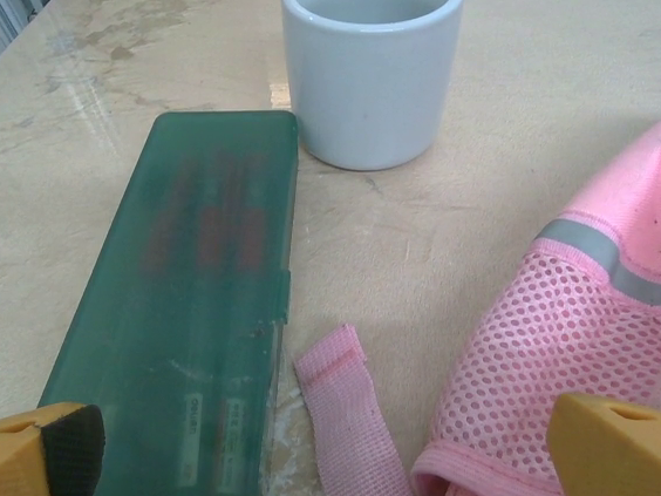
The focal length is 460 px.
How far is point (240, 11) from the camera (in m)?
0.322
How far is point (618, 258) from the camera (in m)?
0.138
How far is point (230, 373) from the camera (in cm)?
13.6
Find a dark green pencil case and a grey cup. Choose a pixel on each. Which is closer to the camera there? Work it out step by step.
Dark green pencil case: at (189, 290), depth ≈ 15.2 cm
Grey cup: at (370, 67), depth ≈ 17.9 cm
Comparison: 15.2 < 17.9
Closer to the camera: dark green pencil case
